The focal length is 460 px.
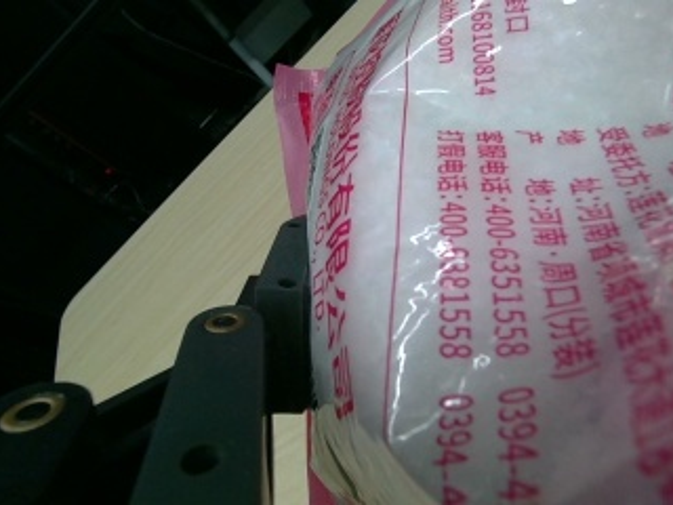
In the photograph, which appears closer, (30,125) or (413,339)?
(413,339)

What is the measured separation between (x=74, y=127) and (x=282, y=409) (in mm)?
1903

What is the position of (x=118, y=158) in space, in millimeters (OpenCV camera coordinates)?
(-831, -359, 1799)

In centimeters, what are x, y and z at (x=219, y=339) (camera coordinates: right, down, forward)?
(-1.8, 1.4, 7.3)

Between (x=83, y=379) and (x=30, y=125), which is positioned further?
(x=30, y=125)

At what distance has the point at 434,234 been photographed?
6.5 cm

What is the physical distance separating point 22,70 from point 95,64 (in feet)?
0.987

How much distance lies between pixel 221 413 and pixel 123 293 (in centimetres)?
42.8

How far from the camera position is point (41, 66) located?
949 mm

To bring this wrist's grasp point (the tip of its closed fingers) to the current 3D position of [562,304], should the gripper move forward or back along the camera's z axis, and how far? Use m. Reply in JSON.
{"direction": "back", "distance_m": 0.053}

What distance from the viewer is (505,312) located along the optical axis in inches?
2.31

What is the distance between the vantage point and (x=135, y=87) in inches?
57.26

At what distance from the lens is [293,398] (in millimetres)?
86

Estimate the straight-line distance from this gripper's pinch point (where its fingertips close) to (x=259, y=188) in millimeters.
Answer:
292

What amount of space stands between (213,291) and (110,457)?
0.289m

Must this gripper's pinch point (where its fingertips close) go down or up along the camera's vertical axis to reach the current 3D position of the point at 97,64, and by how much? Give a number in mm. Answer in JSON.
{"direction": "up", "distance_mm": 601}

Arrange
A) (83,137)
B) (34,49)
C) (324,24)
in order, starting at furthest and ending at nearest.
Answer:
(83,137) > (34,49) > (324,24)

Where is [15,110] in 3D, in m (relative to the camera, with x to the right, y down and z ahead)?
(-0.652, -0.290, 0.968)

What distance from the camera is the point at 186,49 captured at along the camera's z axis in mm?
1685

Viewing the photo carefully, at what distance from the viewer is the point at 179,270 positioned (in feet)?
1.306

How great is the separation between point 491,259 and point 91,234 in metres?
1.527

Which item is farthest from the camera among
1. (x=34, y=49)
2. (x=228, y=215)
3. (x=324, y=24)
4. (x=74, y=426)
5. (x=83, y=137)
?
(x=83, y=137)

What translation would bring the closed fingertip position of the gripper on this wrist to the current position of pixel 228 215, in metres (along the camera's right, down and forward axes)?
(-0.108, -0.033, 0.283)

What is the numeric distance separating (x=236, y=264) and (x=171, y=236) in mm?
126

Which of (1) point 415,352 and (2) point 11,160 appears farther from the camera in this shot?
(2) point 11,160

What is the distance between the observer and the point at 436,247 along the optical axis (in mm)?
64

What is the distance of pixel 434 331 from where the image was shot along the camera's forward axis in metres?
0.060
